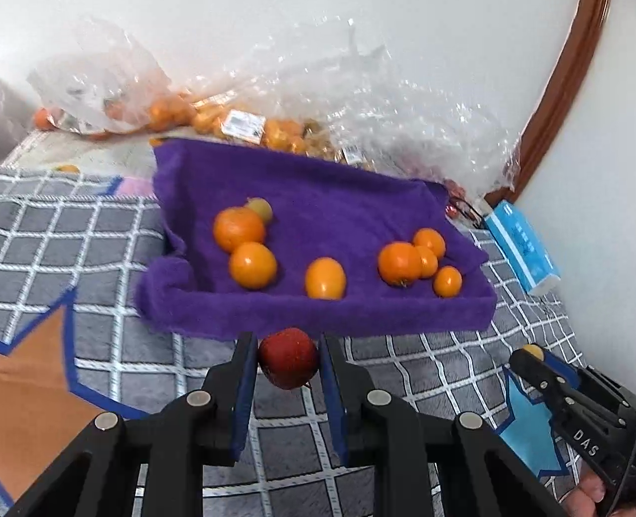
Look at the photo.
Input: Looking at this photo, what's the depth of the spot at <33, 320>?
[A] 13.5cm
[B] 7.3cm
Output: A
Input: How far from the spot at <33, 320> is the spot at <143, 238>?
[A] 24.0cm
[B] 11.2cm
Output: B
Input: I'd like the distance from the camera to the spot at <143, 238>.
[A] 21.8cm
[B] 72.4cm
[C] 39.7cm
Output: A
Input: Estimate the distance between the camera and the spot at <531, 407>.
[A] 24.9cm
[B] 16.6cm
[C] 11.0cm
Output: A
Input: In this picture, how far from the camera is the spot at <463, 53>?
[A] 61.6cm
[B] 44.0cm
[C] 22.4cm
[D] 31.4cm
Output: B
